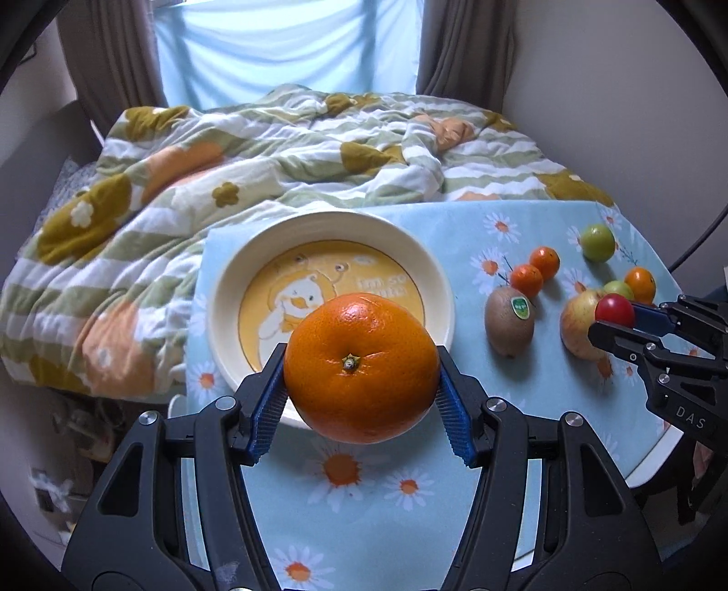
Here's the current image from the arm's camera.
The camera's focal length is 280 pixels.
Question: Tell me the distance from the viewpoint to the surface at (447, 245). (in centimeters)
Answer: 30.0

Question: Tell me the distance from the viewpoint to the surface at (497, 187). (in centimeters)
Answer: 64.0

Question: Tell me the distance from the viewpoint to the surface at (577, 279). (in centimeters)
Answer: 27.8

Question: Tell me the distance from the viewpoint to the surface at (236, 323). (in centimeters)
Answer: 22.3

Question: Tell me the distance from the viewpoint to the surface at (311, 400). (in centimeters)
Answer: 8.2

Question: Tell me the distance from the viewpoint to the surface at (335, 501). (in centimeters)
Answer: 15.4

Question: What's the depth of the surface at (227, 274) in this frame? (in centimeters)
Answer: 22.7

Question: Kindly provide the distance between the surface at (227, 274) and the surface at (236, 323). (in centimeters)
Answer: 4.4

